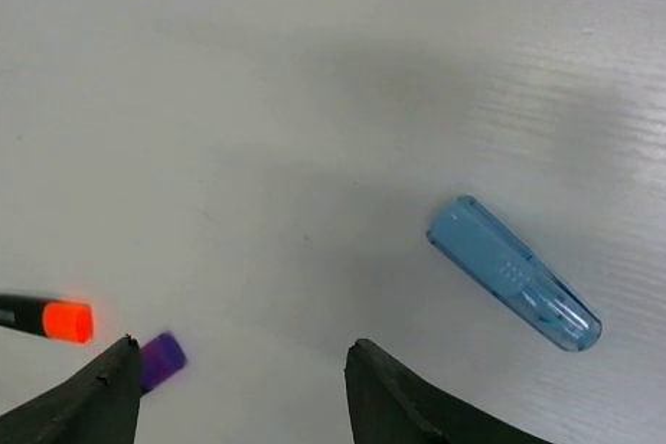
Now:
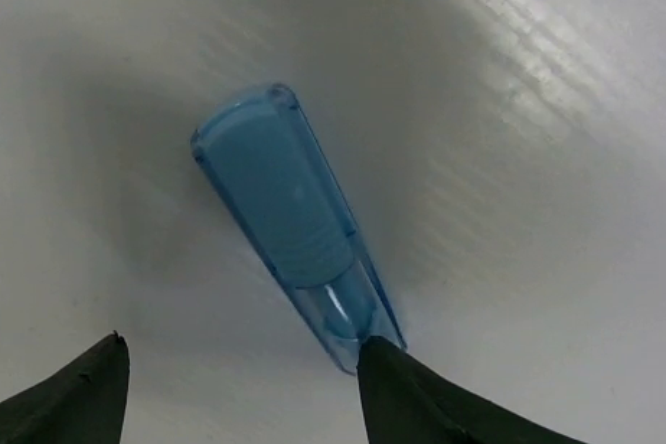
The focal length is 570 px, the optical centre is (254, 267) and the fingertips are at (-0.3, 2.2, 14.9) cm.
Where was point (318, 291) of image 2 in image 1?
[521, 296]
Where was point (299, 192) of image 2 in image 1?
[489, 243]
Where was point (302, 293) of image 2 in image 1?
[512, 299]
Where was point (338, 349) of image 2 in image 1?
[549, 333]
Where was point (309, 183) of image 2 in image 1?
[493, 237]
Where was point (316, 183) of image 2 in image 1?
[498, 237]
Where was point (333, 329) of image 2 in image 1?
[543, 318]
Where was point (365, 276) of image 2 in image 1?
[549, 280]
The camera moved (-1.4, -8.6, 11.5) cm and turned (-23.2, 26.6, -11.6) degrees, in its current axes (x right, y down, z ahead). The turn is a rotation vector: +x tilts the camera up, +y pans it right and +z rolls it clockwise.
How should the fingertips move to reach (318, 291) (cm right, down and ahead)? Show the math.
In image 1: (521, 296)
Lens distortion: small
With the camera's turn undone = (521, 296) rotated by (23.2, -26.6, 11.6) degrees = (256, 88)
Shift in y = 88 − 291 = -203 px
Pixels from centre = 88 − 267 = -179 px
Depth = (focal length × move down − pixels from centre × move ahead) ÷ shift = (570 × (-8.6) − (-179) × 11.5) ÷ (-203) = (-4902 − (-2058.5)) ÷ (-203) = -2843.5 ÷ (-203) = 14.0 cm
Right of the camera = (x − centre x) × depth ÷ focal length = (318 − 254) × 14.0 ÷ 570 = 1.6 cm
Down from the camera = (y − centre y) × depth ÷ focal length = (291 − 267) × 14.0 ÷ 570 = 0.6 cm
From the fingertips = (right, down, depth) − fingertips = (1.6, 0.6, 14.0) − (-0.3, 2.2, 14.9) = (1.9, -1.6, -0.9) cm
Between the fingers? maybe
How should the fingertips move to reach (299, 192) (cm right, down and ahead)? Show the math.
In image 1: (489, 243)
Lens distortion: small
With the camera's turn undone = (489, 243) rotated by (23.2, -26.6, 11.6) degrees = (243, 27)
Shift in y = 27 − 192 = -165 px
Pixels from centre = 27 − 267 = -240 px
Depth = (focal length × move down − pixels from centre × move ahead) ÷ shift = (570 × (-8.6) − (-240) × 11.5) ÷ (-165) = (-4902 − (-2760)) ÷ (-165) = -2142 ÷ (-165) = 13.0 cm
Right of the camera = (x − centre x) × depth ÷ focal length = (299 − 254) × 13.0 ÷ 570 = 1.0 cm
Down from the camera = (y − centre y) × depth ÷ focal length = (192 − 267) × 13.0 ÷ 570 = -1.7 cm
From the fingertips = (right, down, depth) − fingertips = (1.0, -1.7, 13.0) − (-0.3, 2.2, 14.9) = (1.3, -3.9, -1.9) cm
Between the fingers? no
